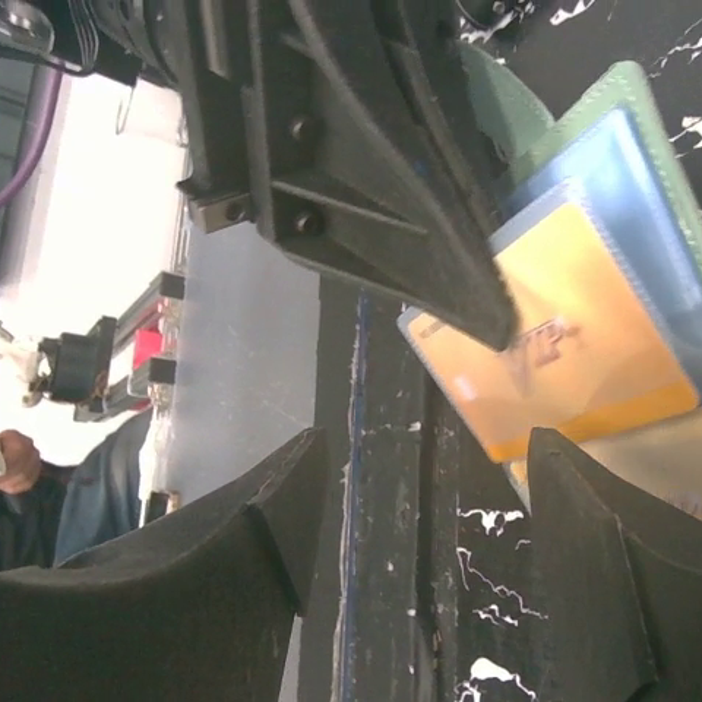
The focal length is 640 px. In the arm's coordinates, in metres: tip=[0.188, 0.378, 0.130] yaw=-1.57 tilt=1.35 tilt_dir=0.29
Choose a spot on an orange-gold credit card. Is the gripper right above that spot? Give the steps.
Orange-gold credit card: pixel (587, 379)
Where the gripper would land: (675, 475)
Gap right in the image: about 0.026 m, after correcting for the viewing angle (in raw pixels, the point is left of the landing spot)
Gap up in the image: about 0.013 m
Image right, in the arm's axes = (cos(yaw), sin(yaw)) = (cos(-1.57), sin(-1.57)) = (0.001, -1.000)
Image up, in the arm's axes = (-sin(yaw), cos(yaw)) = (1.000, 0.001)
Move = gap right * image right + gap up * image up = 0.026 * (0.001, -1.000) + 0.013 * (1.000, 0.001) = (0.013, -0.026) m
Goal = tip + move = (0.188, 0.378) + (0.013, -0.026) = (0.201, 0.352) m
Length of the move = sqrt(0.013^2 + (-0.026)^2) = 0.029 m
Lined up (within 0.02 m)? 0.029 >= 0.02, so no
